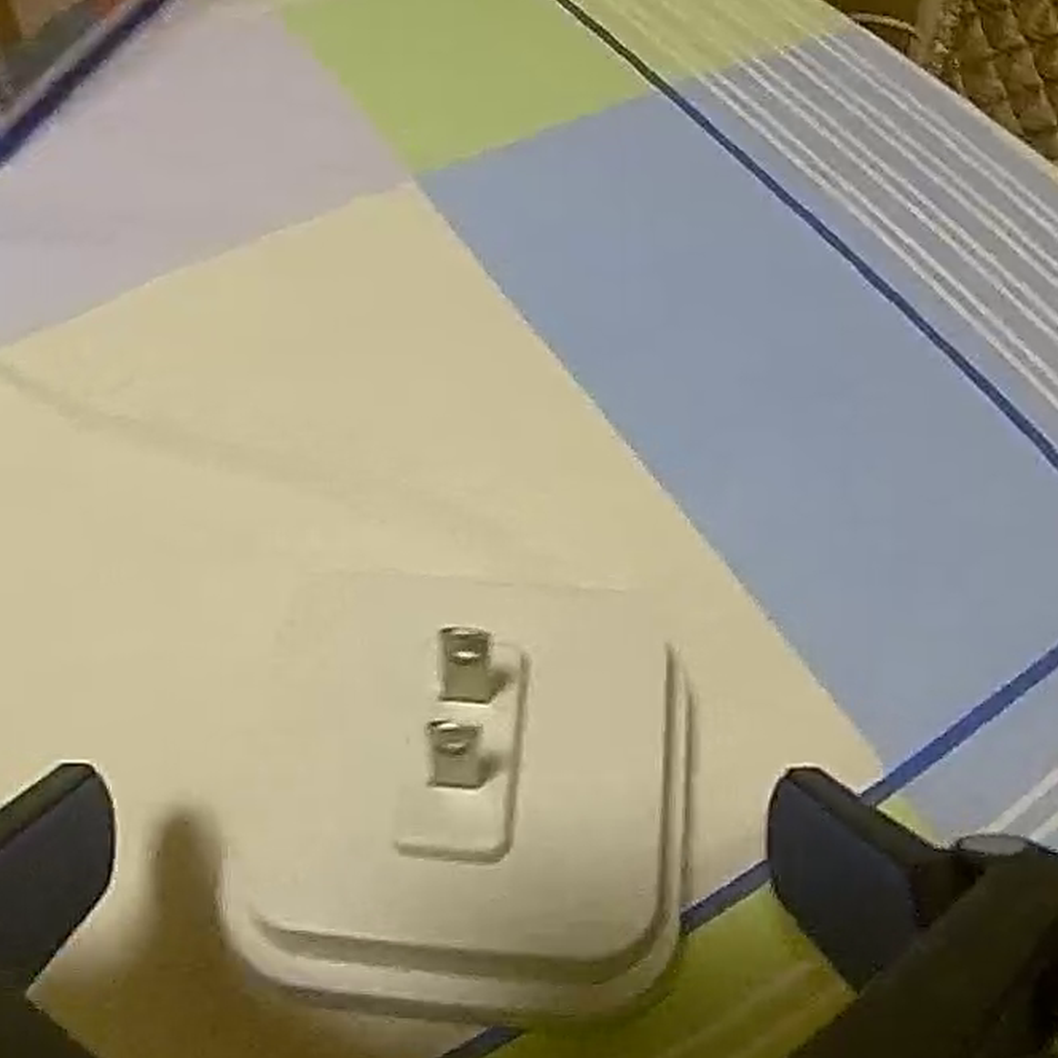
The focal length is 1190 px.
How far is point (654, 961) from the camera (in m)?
0.150
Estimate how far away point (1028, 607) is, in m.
0.200
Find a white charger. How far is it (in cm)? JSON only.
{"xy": [461, 830], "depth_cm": 14.7}
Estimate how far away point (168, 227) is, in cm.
26.9
